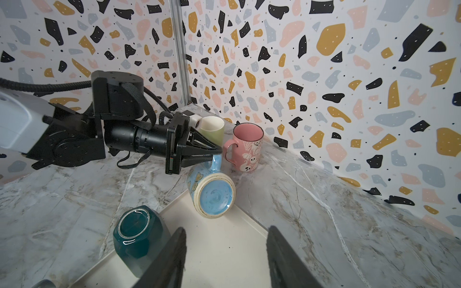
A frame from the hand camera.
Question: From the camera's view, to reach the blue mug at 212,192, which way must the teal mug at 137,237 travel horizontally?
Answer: right

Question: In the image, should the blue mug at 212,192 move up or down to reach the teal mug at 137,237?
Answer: down

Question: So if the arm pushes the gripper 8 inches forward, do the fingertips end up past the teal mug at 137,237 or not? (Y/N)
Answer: Y

